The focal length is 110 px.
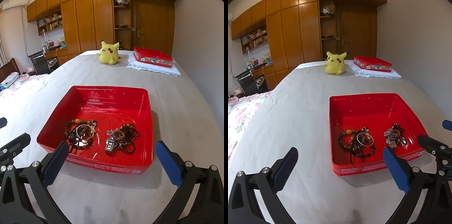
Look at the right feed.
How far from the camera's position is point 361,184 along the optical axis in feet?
0.611

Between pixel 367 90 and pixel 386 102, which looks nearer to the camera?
pixel 386 102

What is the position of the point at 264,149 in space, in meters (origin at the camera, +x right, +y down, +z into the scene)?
(-0.236, 0.113, 0.252)

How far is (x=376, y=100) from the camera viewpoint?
359 mm

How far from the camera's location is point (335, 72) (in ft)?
2.151

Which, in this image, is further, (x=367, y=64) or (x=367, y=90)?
(x=367, y=64)

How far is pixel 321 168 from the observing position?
220mm

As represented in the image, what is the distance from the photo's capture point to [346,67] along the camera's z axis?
2.658ft

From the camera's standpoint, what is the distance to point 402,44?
1219 millimetres

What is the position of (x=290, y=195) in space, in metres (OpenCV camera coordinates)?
(-0.110, 0.184, 0.161)

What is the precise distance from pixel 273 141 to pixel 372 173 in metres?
0.300

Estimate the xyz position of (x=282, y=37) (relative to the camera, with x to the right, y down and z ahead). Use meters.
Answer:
(-1.118, -1.486, 1.462)

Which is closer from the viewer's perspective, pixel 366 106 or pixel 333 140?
pixel 333 140

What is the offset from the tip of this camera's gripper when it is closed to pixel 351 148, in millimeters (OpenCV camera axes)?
(27, 48, 117)

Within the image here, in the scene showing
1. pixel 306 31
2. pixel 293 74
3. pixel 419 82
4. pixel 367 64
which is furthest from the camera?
pixel 306 31

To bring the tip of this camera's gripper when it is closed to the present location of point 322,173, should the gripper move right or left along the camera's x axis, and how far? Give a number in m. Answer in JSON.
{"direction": "left", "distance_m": 0.041}

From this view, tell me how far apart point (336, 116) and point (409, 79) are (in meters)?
1.477

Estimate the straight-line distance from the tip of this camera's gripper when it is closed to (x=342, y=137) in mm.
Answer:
164

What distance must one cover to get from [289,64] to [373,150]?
225.2cm

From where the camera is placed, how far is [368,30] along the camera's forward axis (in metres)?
1.950

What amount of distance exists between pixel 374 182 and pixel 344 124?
7.70 inches

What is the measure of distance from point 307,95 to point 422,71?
53.12 inches

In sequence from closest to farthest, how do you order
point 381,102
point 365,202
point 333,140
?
point 365,202 < point 333,140 < point 381,102

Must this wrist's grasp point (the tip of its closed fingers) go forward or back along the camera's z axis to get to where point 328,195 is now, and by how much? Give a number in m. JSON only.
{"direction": "forward", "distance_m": 0.040}

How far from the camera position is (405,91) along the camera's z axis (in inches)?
19.89

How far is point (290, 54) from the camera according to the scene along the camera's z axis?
1.736 metres

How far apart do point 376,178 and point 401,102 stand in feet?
0.849
